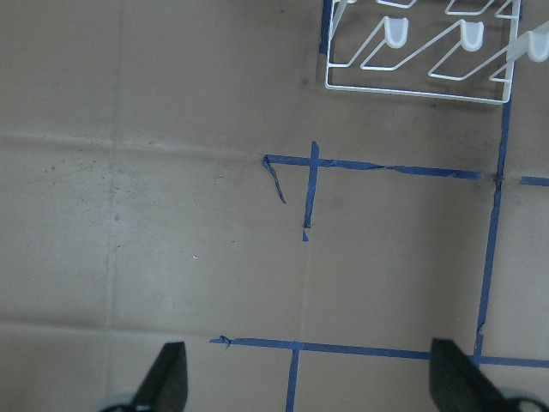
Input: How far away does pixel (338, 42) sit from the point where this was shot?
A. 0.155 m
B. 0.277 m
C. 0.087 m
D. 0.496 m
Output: D
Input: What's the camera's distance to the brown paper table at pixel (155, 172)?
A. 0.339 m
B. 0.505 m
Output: B
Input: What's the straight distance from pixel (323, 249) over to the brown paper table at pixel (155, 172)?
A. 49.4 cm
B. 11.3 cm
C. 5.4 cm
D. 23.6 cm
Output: D
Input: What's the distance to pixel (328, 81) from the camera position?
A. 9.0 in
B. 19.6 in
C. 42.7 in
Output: B
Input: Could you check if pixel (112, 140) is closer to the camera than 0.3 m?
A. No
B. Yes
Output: A
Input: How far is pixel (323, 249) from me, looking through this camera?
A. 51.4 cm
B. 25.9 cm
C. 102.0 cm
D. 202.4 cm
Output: A
